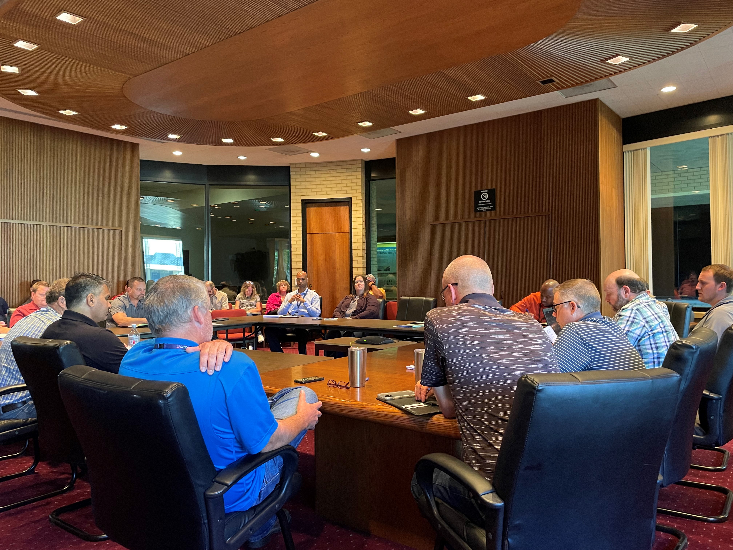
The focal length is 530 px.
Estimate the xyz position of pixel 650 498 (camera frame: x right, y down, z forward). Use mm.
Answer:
(805, 634, 1489)

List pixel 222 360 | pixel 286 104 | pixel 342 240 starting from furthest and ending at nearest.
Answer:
pixel 342 240 → pixel 286 104 → pixel 222 360

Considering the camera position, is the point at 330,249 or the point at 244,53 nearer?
the point at 244,53

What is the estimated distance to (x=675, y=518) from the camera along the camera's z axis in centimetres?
270

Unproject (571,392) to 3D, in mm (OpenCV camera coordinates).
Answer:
(496, 283, 1271)

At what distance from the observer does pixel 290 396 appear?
2.13 meters

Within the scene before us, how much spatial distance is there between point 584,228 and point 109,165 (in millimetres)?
8005

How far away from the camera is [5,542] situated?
245 centimetres

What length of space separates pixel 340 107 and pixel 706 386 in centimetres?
466

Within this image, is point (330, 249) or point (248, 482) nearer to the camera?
point (248, 482)

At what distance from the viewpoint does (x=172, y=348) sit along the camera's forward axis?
66.3 inches

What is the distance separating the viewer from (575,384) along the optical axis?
127 centimetres

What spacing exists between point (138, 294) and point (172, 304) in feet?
15.4

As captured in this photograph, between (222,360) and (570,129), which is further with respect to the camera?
(570,129)

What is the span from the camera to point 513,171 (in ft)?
27.0

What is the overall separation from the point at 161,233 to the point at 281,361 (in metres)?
8.78

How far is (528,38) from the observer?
4379 millimetres

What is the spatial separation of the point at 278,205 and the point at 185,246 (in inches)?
85.8

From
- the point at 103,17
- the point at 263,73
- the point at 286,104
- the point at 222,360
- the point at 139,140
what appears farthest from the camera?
the point at 139,140

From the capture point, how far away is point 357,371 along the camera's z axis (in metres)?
2.42

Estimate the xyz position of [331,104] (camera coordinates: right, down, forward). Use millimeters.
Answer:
(-399, -1929, 5957)

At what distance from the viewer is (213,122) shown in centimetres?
649

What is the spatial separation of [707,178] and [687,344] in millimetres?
6980
